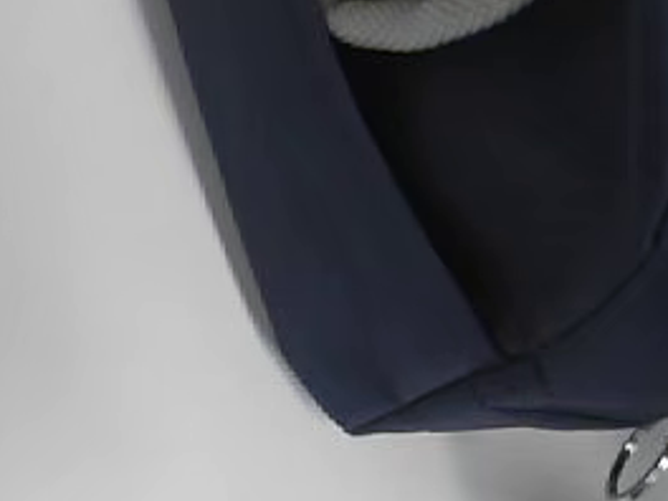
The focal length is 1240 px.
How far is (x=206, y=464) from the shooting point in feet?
1.220

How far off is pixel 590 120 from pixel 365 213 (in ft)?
0.289

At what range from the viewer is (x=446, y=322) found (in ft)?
0.887

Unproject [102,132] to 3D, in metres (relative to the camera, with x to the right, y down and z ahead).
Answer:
(-0.069, -0.035, 0.387)

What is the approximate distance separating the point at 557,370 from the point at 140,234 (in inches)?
6.89

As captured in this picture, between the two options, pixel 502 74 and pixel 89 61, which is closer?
pixel 502 74

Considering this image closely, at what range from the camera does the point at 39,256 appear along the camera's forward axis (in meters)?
0.373

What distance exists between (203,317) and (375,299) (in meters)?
0.098

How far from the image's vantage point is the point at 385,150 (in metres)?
0.280

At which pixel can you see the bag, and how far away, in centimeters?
[535, 213], 23.0 centimeters

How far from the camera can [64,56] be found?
1.279ft

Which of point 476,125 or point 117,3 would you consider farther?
point 117,3

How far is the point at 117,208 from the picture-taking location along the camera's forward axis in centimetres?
38.3

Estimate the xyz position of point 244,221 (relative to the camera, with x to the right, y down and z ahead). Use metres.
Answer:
(-0.026, -0.008, 0.364)

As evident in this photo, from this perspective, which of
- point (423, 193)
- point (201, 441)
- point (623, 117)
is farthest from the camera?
point (201, 441)

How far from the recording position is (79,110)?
387mm

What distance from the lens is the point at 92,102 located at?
1.276ft

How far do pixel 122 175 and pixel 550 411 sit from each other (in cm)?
16.3
